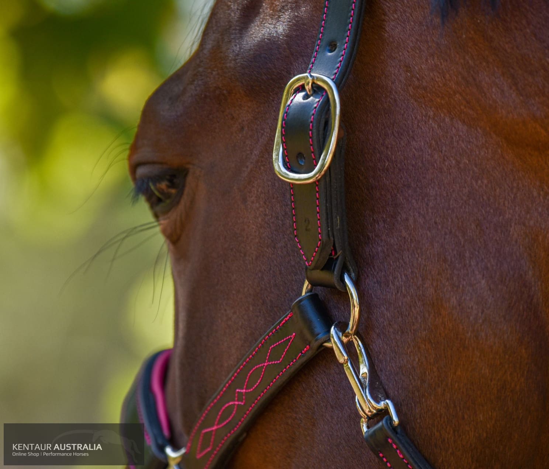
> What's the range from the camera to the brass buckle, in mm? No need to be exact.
497 mm
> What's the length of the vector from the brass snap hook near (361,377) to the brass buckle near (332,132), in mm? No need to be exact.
132 mm
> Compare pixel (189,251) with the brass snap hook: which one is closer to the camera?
The brass snap hook
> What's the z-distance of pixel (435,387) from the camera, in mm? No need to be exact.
501 mm
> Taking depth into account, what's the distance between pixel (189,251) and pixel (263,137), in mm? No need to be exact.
100 mm
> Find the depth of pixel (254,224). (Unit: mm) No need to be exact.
554 mm
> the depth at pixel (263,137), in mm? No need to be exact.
550 mm
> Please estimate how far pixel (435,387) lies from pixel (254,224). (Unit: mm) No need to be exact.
141 mm
